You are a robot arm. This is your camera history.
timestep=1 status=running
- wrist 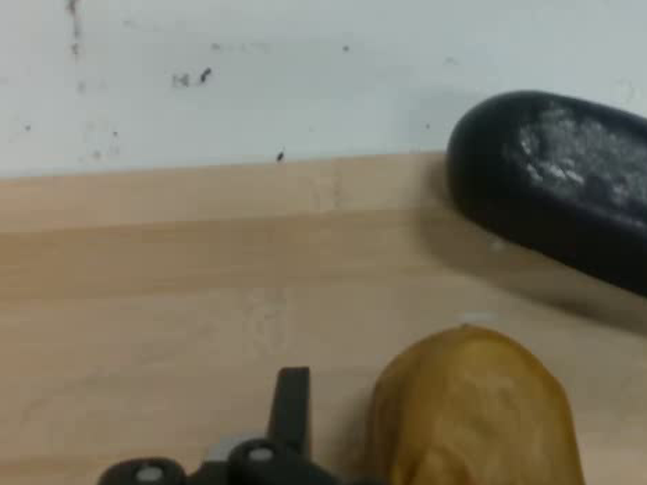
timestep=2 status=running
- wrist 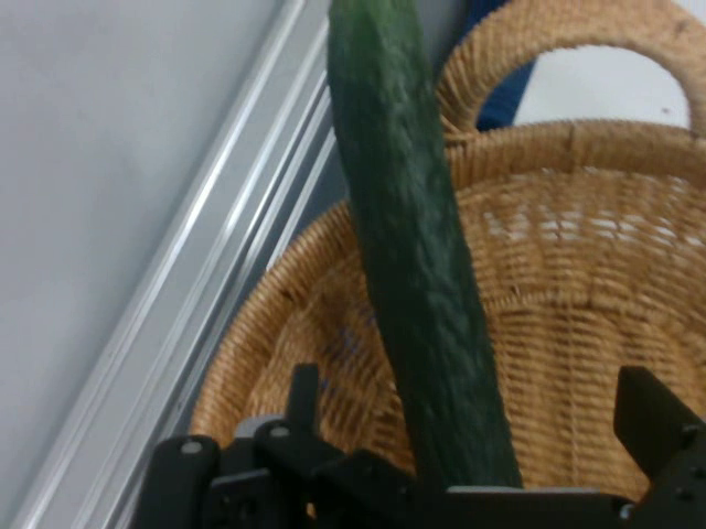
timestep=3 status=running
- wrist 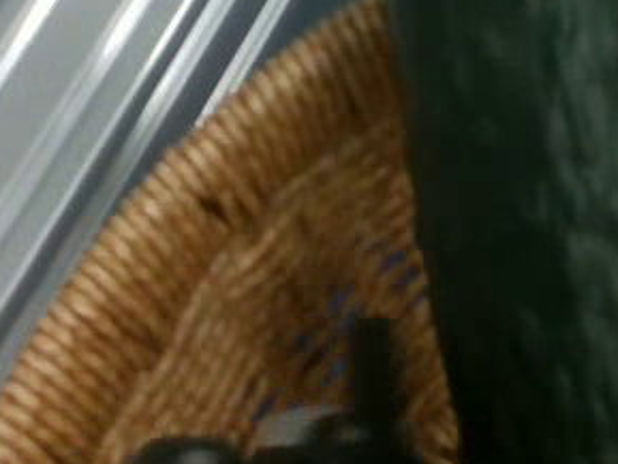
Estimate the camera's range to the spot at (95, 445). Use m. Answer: 0.222 metres.
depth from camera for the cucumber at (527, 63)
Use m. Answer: 0.157 metres.
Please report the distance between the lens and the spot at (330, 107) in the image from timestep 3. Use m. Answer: 0.225 metres.
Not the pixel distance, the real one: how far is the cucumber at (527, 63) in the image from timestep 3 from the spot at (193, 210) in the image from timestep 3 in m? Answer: 0.084 metres.
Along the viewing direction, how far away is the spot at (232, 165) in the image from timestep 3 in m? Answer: 0.225 metres.
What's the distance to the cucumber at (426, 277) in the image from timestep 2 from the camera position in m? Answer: 0.212 metres.
